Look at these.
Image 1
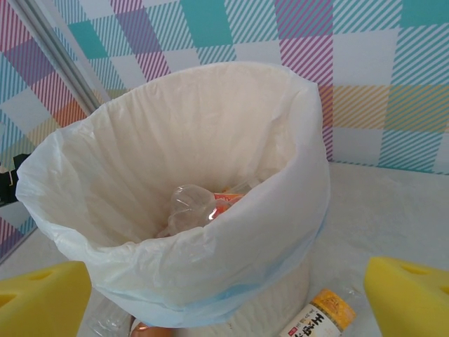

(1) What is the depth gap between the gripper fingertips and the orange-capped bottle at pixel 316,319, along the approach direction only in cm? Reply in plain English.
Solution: Approximately 14.4 cm.
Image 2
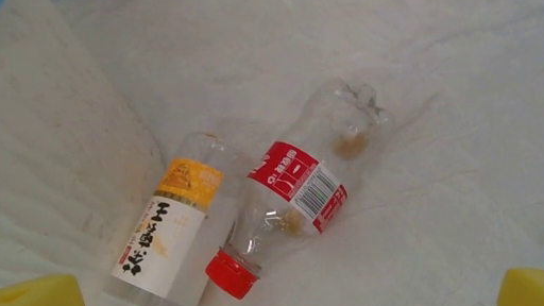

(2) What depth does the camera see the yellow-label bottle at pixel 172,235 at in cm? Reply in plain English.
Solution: 25.2 cm from the camera.
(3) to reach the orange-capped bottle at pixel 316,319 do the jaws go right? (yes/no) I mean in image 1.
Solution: yes
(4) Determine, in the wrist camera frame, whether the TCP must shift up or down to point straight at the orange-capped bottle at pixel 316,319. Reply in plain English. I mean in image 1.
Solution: Head down to aim at the orange-capped bottle at pixel 316,319.
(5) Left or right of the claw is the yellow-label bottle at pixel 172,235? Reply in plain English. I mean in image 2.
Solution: Left.
